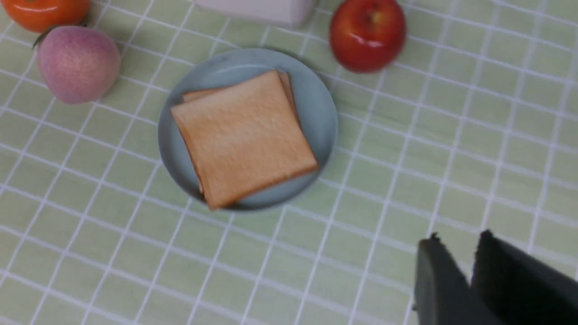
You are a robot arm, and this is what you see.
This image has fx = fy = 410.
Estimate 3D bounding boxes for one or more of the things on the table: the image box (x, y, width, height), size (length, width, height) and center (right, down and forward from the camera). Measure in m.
- pink peach: [37, 26, 84, 78]; [0.072, 0.057, 0.075]; [-0.210, -0.095, 0.438] m

